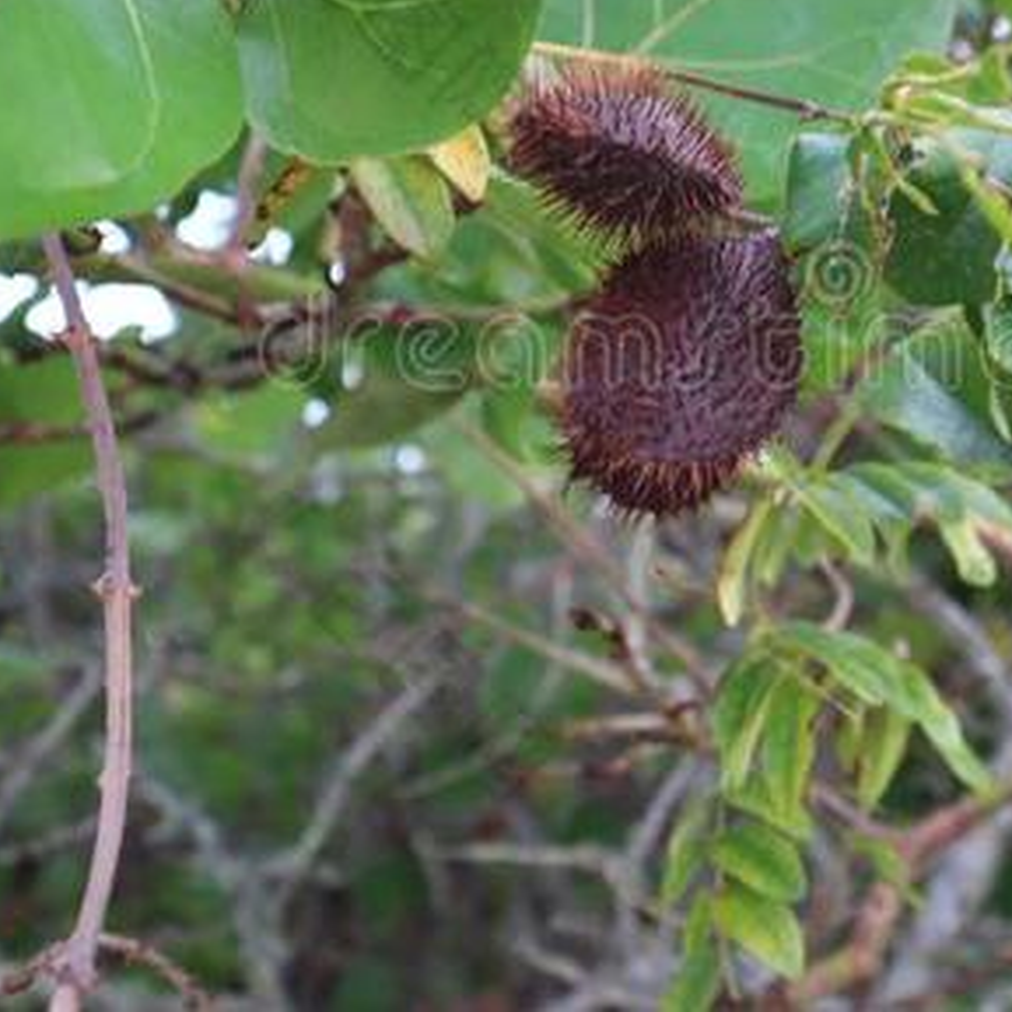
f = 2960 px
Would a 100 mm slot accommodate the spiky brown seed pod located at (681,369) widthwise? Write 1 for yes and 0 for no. 1
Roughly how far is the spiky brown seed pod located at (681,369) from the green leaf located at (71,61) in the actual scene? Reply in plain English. approx 156 mm
